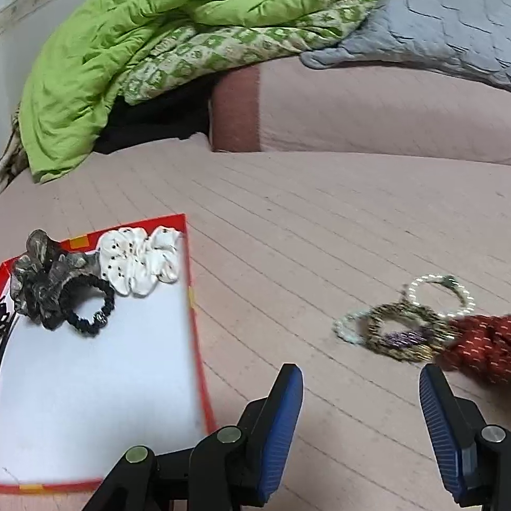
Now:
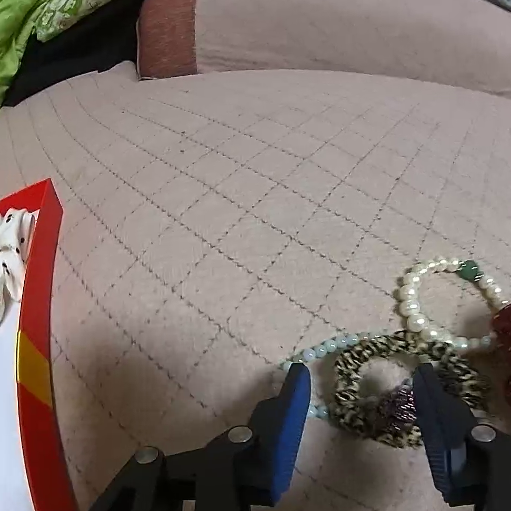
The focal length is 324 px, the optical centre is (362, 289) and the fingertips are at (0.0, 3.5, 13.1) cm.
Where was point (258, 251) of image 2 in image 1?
[325, 268]
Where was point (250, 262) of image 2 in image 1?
[321, 273]
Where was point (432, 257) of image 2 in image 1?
[425, 274]
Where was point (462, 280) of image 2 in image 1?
[444, 287]
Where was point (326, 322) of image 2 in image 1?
[363, 302]
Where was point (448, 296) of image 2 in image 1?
[434, 295]
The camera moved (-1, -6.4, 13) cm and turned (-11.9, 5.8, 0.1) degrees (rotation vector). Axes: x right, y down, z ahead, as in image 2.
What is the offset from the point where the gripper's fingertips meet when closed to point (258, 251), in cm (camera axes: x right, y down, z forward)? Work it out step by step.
In image 1: (325, 268)
Lens distortion: small
Without the rotation = (325, 268) rotated by (11.9, -5.8, -0.1) degrees = (289, 198)
Parallax in y = 198 - 251 = -53 px
Pixels from centre = 198 - 289 = -91 px
Depth = (focal length × move down - pixels from centre × move ahead) / parallax = (324 × (-6.4) - (-91) × 13) / (-53) = (-2073.6 - (-1183)) / (-53) = -890.6 / (-53) = 16.8 cm
Right of the camera ≈ -5.6 cm
Down from the camera ≈ -2.0 cm
Offset = (right, down, depth) - fingertips = (-5.6, -2.0, 16.8) - (0.0, 3.5, 13.1) = (-5.6, -5.5, 3.7) cm
If I closed now, would that point be between the fingertips? no
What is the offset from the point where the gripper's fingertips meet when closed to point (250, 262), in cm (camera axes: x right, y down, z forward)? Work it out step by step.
In image 1: (321, 273)
Lens distortion: small
Without the rotation = (321, 273) rotated by (11.9, -5.8, -0.1) degrees = (285, 203)
Parallax in y = 203 - 262 = -59 px
Pixels from centre = 203 - 289 = -86 px
Depth = (focal length × move down - pixels from centre × move ahead) / parallax = (324 × (-6.4) - (-86) × 13) / (-59) = (-2073.6 - (-1118)) / (-59) = -955.6 / (-59) = 16.2 cm
Right of the camera ≈ -5.8 cm
Down from the camera ≈ -1.4 cm
Offset = (right, down, depth) - fingertips = (-5.8, -1.4, 16.2) - (0.0, 3.5, 13.1) = (-5.8, -4.9, 3.1) cm
If I closed now, would that point be between the fingertips? no
